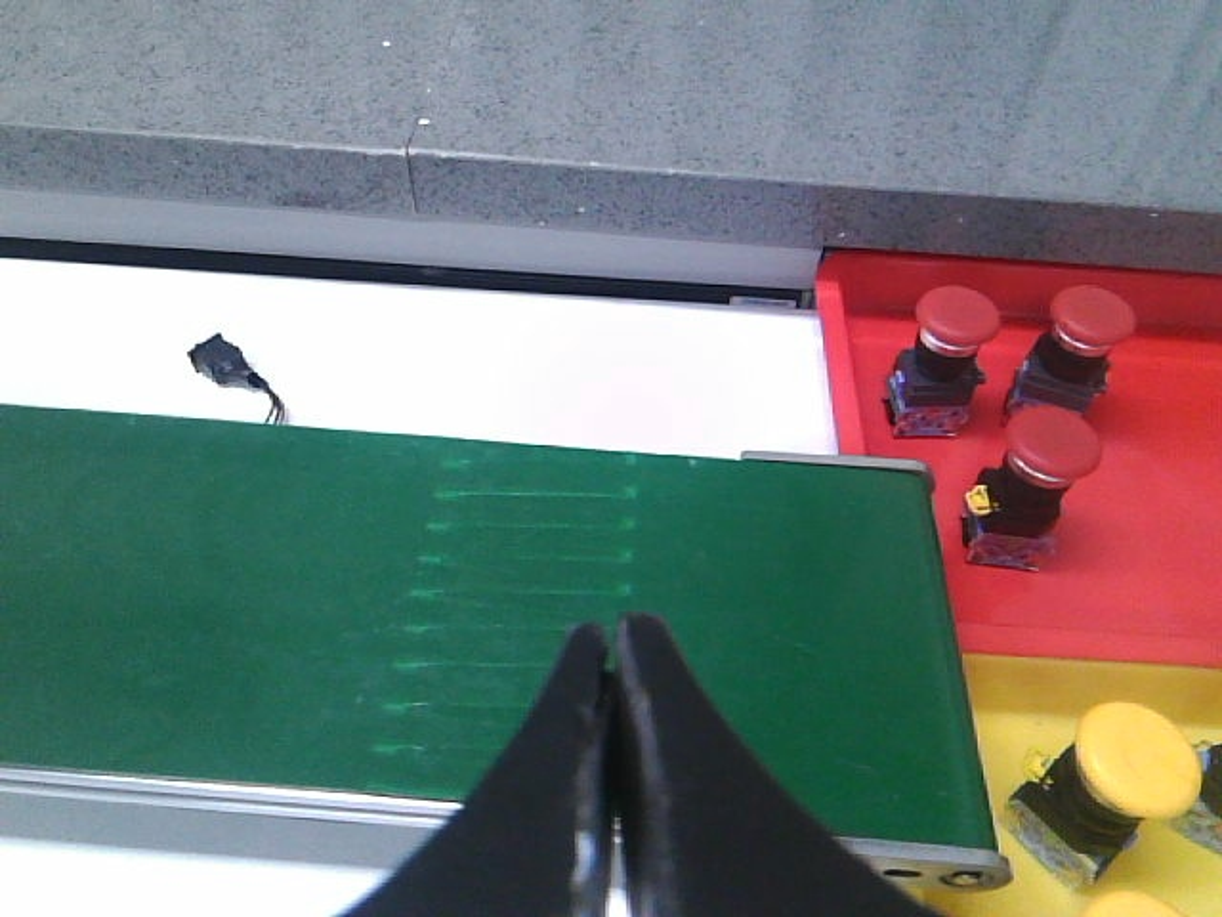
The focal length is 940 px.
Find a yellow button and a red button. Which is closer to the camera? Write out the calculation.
Yellow button: at (1138, 765), depth ≈ 30.1 cm
Red button: at (1054, 444), depth ≈ 38.9 cm
Depths: 30.1 < 38.9
Answer: yellow button
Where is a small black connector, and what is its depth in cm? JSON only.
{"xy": [218, 358], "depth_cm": 49.7}
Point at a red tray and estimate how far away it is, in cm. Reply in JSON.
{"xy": [1131, 587], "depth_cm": 43.2}
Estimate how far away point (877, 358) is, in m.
0.53
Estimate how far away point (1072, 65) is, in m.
0.56
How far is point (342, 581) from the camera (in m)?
0.34
